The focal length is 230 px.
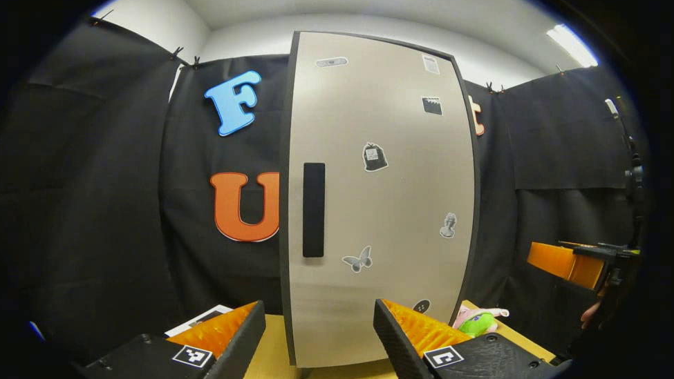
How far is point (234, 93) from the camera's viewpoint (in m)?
0.819

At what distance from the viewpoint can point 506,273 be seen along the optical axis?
907 mm

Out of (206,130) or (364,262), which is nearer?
(364,262)

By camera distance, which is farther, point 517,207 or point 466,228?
point 517,207

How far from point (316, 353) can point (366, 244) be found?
0.282 m

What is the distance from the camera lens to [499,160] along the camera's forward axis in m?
0.910

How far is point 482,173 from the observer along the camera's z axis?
898 mm

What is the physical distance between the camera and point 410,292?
1.154 ft

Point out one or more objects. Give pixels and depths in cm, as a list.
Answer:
- cabinet [379,197]: 34.7 cm

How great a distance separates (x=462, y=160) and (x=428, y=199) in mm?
120

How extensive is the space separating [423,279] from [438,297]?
0.072 m

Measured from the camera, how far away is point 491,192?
898 millimetres

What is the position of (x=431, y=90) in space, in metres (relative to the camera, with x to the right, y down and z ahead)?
(0.189, -0.226, 0.373)

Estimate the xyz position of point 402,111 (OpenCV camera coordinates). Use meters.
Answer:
(0.117, -0.159, 0.360)

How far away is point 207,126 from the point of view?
0.786m

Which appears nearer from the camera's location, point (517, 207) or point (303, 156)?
point (303, 156)

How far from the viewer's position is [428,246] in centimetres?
35.9

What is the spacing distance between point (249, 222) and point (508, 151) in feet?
4.310
